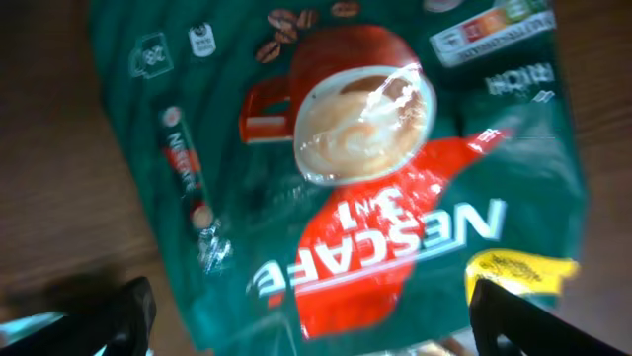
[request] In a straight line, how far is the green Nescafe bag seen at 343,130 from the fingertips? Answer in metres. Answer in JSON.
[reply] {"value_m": 0.06}
